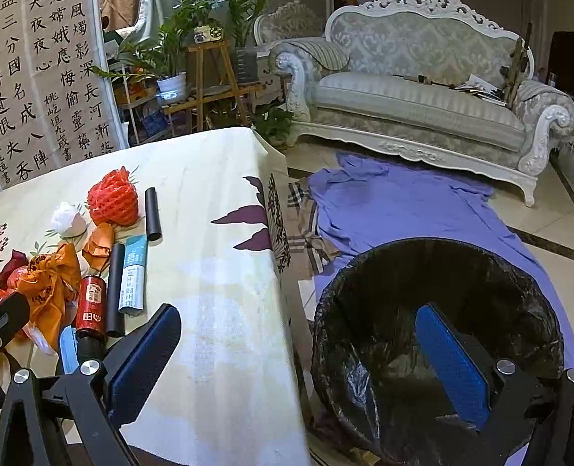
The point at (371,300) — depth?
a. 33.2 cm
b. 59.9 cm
a. 33.2 cm
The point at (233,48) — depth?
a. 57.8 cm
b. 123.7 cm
b. 123.7 cm
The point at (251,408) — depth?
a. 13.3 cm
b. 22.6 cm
a. 13.3 cm
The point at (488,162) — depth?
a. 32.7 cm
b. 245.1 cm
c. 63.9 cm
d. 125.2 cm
d. 125.2 cm
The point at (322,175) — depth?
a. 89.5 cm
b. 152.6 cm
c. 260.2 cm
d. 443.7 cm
b. 152.6 cm
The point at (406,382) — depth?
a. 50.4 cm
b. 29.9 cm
b. 29.9 cm
